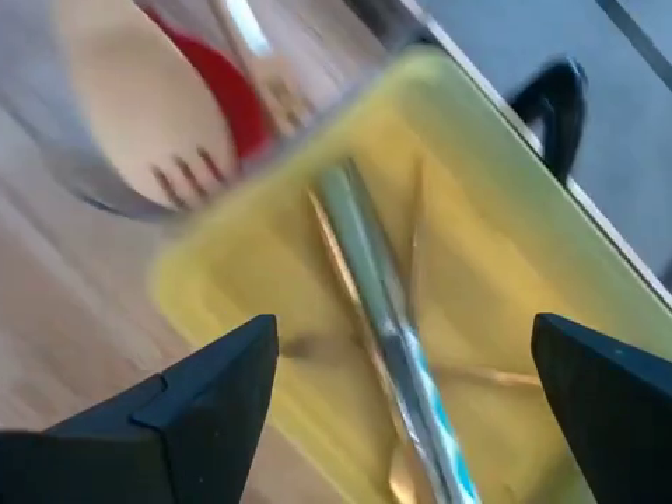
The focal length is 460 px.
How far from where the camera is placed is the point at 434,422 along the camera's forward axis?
261 millimetres

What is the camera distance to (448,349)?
275mm

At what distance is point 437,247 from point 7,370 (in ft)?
0.79

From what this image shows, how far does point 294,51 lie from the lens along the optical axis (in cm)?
28.1

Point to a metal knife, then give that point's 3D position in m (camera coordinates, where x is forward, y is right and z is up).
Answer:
(382, 329), at (0.269, 0.028, -0.046)

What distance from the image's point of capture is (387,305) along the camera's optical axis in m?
0.27

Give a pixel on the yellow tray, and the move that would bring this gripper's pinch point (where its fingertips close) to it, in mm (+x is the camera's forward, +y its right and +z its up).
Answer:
(528, 280), offset (181, 108, 0)

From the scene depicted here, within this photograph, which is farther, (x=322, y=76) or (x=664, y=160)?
(x=664, y=160)

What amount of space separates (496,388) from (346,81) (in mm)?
214

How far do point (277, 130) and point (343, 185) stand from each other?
0.164ft

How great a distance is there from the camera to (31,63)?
0.26 metres

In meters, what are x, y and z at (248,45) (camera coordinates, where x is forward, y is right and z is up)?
(0.241, -0.046, 0.109)

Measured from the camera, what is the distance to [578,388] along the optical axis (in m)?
0.08

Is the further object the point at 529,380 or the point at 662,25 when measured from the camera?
the point at 662,25

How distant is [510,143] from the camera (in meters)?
0.23

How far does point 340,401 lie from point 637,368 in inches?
8.14

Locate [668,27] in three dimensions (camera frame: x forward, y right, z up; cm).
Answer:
(143.7, 112.1, 75.9)

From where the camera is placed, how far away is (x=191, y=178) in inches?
9.39

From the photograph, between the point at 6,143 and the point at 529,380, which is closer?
the point at 6,143
